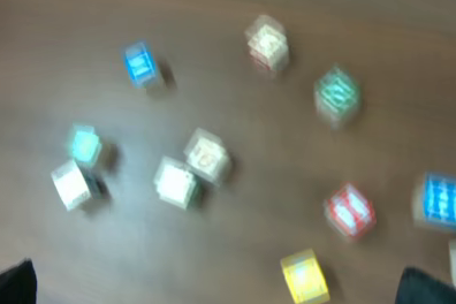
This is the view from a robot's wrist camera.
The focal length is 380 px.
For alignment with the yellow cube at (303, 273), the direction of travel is right.
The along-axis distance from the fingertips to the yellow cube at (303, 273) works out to 0.174 m.
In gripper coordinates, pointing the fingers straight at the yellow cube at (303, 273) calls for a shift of 0.073 m to the right and 0.159 m down.
